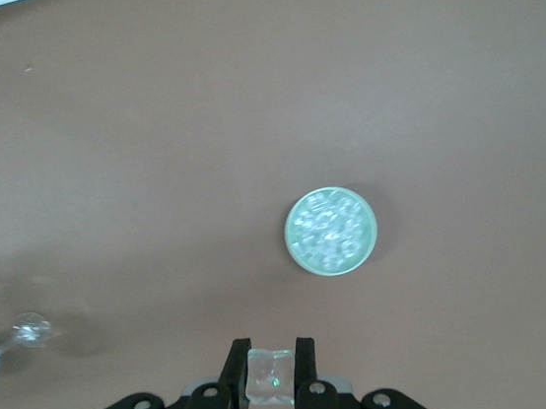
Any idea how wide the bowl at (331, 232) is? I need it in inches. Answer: about 5.5 inches
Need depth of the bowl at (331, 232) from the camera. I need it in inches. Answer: about 23.0 inches
